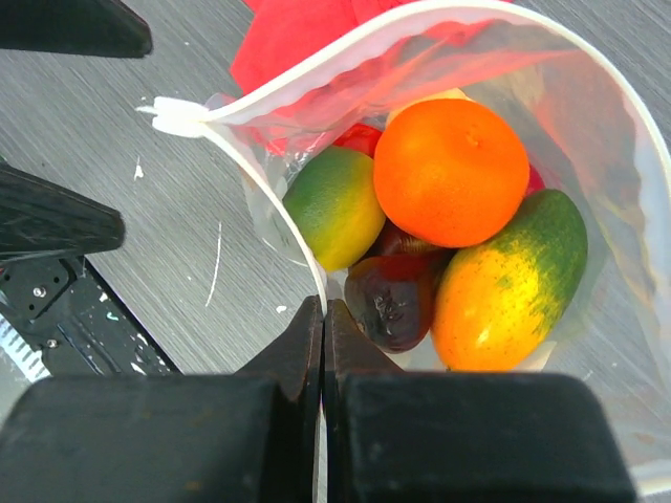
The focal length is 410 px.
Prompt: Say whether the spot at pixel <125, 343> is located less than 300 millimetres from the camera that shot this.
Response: no

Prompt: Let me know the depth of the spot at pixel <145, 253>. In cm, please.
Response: I'd say 39.2 centimetres.

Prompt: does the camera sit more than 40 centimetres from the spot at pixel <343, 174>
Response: no

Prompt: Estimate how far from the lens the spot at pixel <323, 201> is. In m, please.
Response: Close to 0.213 metres.

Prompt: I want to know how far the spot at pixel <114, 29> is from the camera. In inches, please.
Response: Approximately 6.1 inches.

